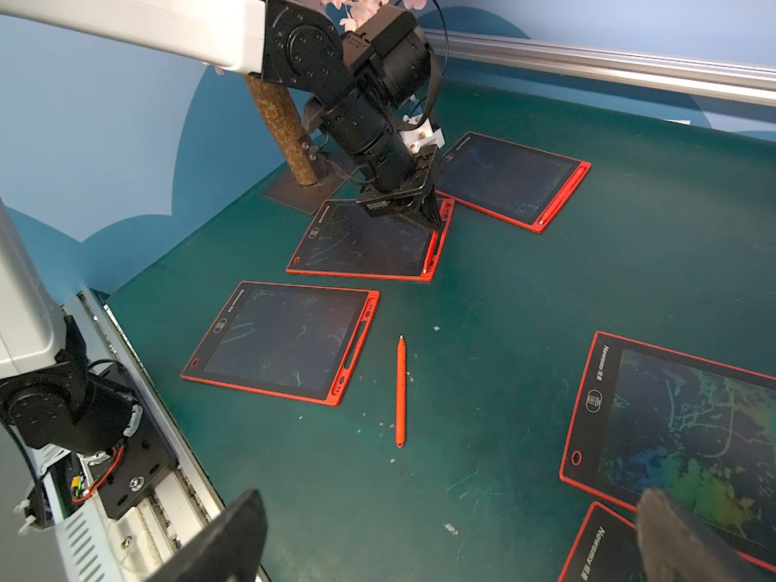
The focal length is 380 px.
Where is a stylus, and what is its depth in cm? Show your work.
Location: (402, 349)
Opposite edges: (400, 447), (401, 335)
Size in pixels = sqrt((401 - 400)^2 + (447 - 335)^2) = 112 px
Real size ≈ 11.6 cm
Depth = focal length * real size / size in pixels = 380 * 11.6 / 112 = 39.4 cm
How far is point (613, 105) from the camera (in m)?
0.615
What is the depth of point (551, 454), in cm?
34.3
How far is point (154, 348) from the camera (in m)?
0.519
